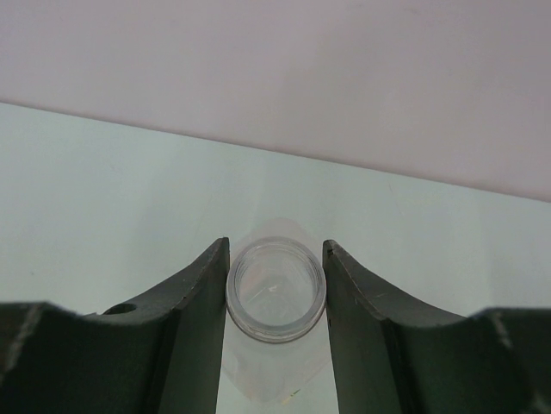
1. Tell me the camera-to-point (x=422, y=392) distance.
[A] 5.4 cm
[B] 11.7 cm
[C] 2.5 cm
[A]
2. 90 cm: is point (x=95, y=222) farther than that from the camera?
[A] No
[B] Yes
[A]
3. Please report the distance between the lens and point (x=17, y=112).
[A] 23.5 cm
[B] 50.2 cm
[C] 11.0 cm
[B]
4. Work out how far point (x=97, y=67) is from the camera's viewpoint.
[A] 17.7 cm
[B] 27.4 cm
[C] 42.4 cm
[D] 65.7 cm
[C]
